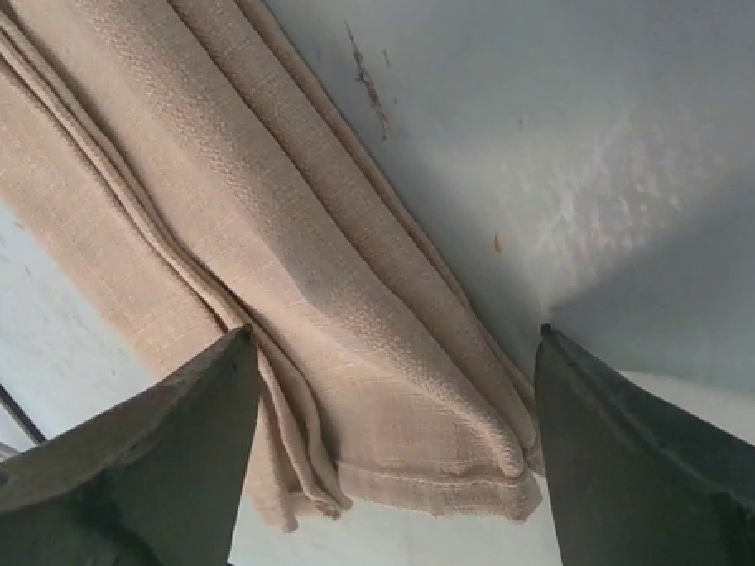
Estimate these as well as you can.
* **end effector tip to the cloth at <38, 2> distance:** 0.123 metres
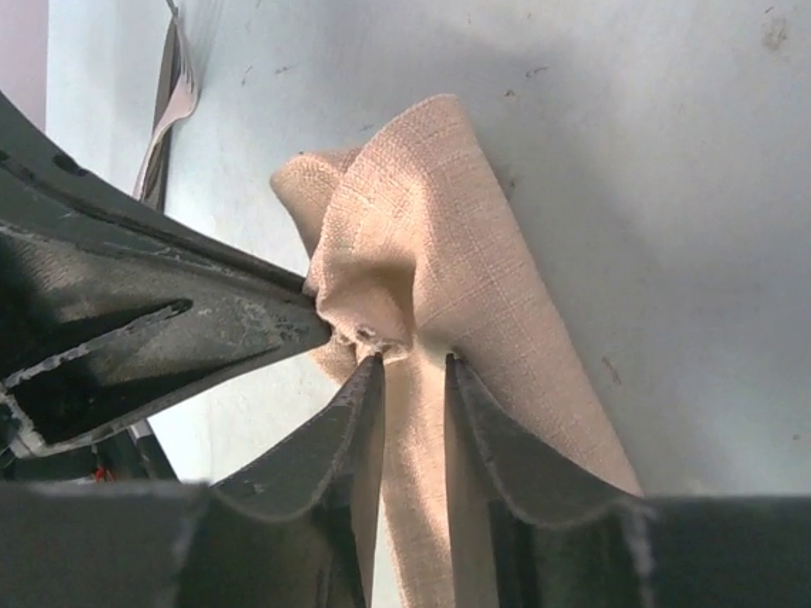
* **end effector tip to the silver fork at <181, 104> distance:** 0.230 metres
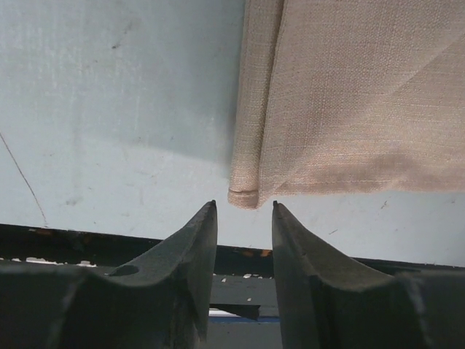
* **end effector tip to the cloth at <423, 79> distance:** 0.115 metres
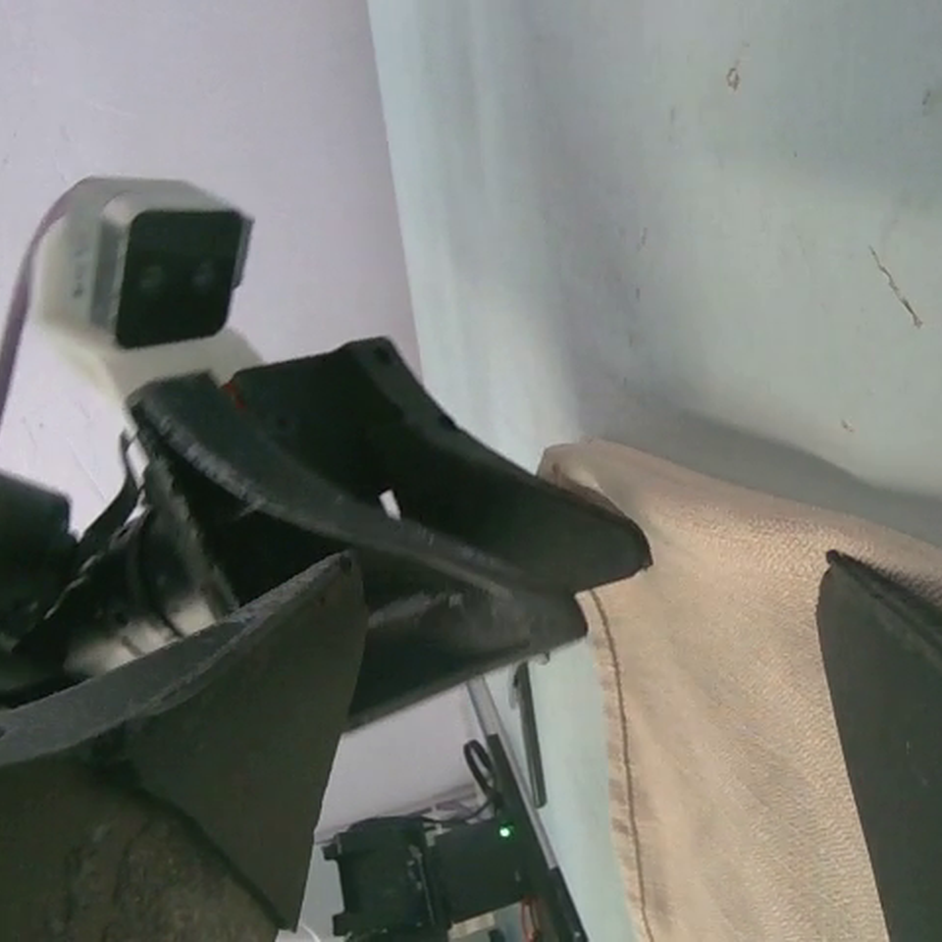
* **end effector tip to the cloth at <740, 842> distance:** 0.113 metres
